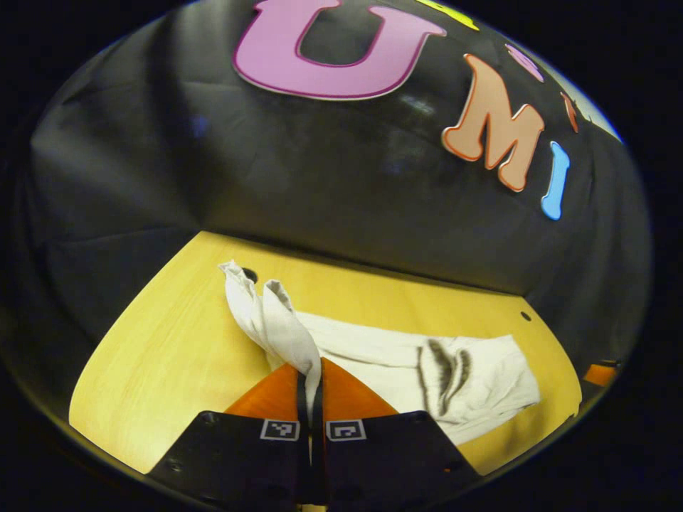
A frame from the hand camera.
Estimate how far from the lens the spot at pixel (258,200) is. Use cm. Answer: roughly 37.0 cm
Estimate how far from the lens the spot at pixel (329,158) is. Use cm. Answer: roughly 33.0 cm
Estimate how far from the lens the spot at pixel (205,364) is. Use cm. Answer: roughly 20.0 cm
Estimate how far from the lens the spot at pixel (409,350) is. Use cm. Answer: roughly 29.0 cm
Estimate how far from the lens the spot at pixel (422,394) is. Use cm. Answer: roughly 22.6 cm
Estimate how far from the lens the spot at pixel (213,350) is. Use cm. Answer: roughly 22.2 cm
